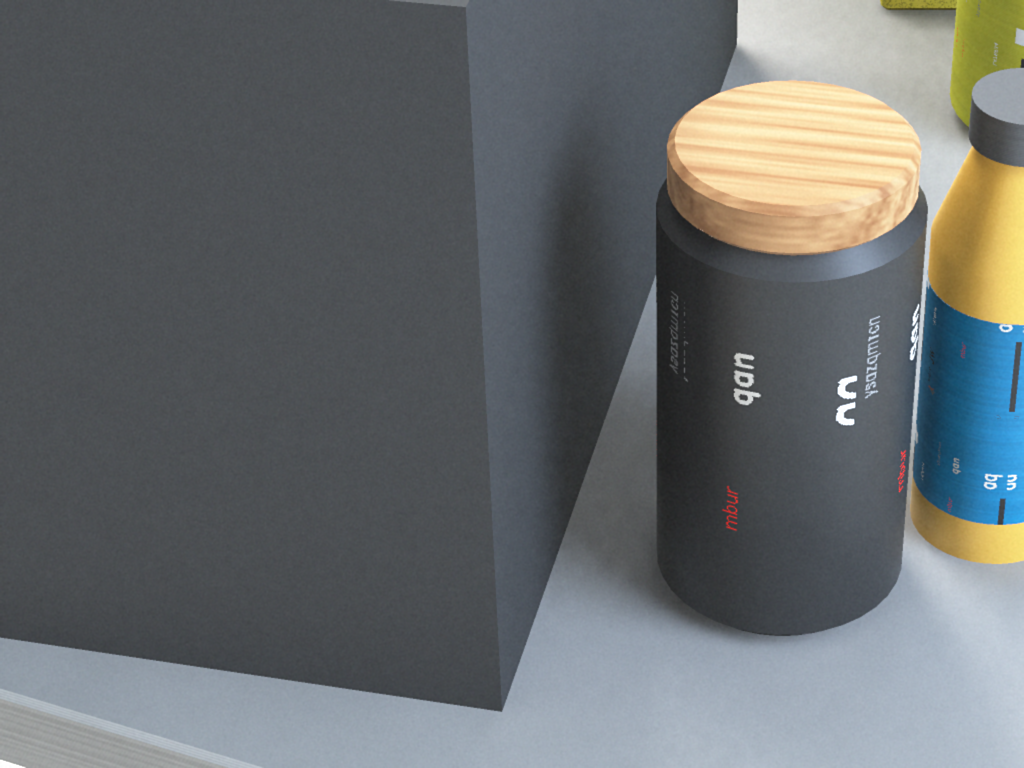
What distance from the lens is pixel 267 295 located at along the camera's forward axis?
64.2 centimetres

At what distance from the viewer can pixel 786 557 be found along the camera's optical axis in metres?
0.705

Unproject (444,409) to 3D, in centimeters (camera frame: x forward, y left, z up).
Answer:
(65.0, 1.7, -0.6)

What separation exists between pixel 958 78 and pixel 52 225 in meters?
0.409

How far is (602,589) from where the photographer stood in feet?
2.459

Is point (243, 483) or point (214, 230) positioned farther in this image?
point (243, 483)

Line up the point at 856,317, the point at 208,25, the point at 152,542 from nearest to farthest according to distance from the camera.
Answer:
the point at 208,25 < the point at 856,317 < the point at 152,542

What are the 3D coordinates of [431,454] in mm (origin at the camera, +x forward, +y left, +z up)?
(660, 21, -18)

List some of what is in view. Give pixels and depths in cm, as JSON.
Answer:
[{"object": "jar", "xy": [786, 354], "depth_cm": 66.4}]

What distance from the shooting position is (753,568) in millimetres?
710

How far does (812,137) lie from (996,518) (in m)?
0.141

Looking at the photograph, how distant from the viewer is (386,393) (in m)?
0.652

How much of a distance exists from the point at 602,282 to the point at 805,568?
12.3cm

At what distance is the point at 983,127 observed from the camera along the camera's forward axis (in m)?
0.681

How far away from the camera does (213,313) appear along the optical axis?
0.650m

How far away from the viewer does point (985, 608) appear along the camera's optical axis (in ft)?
2.419

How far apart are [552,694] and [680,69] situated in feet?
0.846
